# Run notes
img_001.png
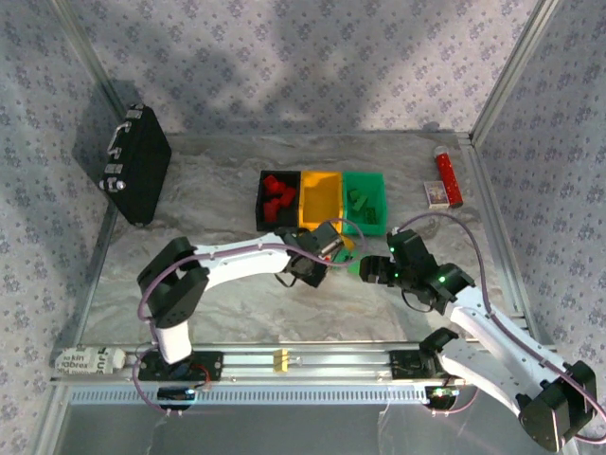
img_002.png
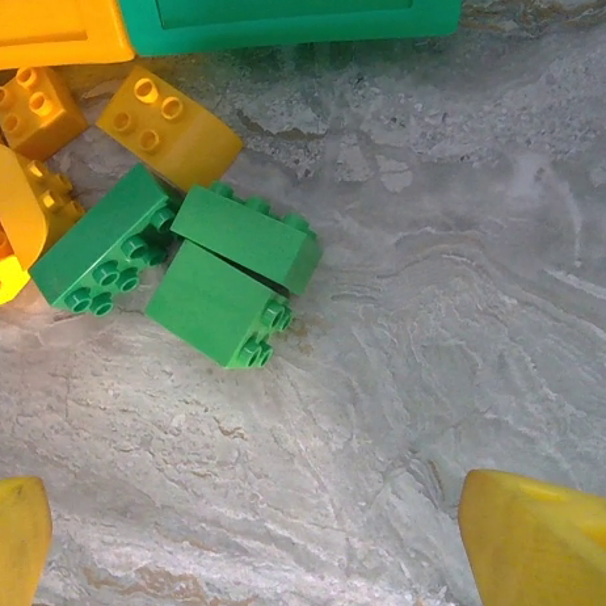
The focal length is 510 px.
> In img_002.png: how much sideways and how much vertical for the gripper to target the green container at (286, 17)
right 1.2 cm / up 8.7 cm
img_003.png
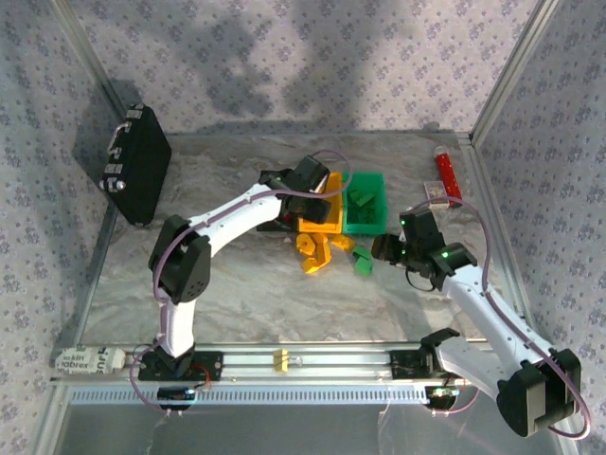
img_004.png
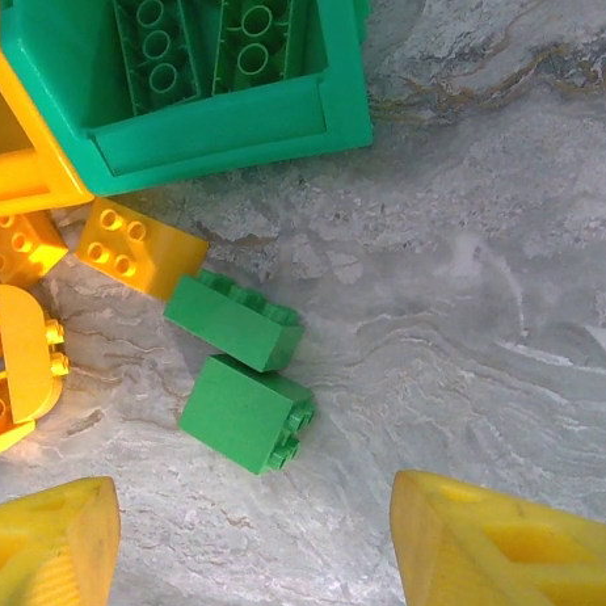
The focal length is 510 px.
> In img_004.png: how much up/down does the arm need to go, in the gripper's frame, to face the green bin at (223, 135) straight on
up 4.8 cm
